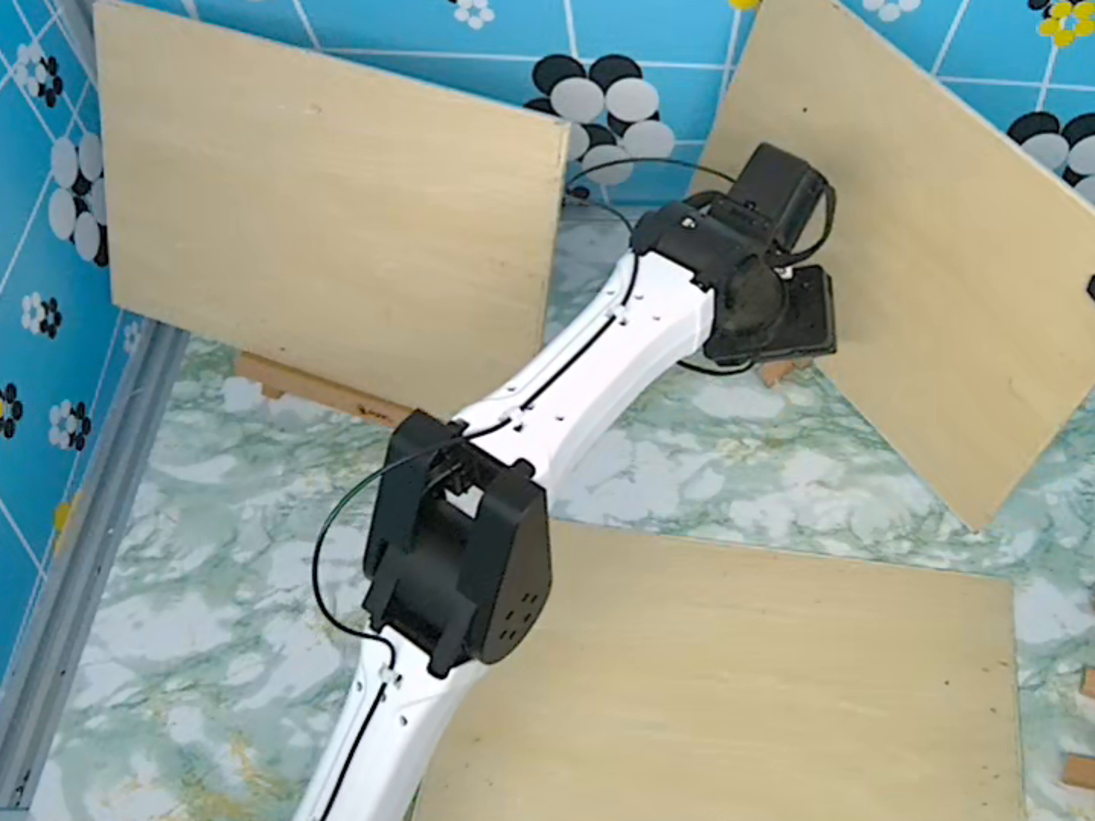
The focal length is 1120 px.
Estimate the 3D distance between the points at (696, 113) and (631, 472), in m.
0.38
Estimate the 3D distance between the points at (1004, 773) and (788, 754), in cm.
16.4
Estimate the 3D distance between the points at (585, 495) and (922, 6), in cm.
56.7
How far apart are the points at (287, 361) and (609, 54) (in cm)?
43.5
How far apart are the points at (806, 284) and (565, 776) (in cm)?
41.8
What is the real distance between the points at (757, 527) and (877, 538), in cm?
10.5
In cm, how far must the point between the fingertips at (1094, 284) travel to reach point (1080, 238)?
3.9
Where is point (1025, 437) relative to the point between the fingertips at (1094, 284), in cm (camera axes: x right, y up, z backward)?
-3.2, -12.1, -5.8
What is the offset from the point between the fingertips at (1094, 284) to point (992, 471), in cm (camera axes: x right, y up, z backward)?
-4.9, -15.2, -8.9
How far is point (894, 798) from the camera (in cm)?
84.0
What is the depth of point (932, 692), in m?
0.90
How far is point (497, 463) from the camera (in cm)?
59.2
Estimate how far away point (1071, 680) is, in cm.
90.1
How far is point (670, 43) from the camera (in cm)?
111.0
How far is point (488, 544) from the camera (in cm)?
58.0
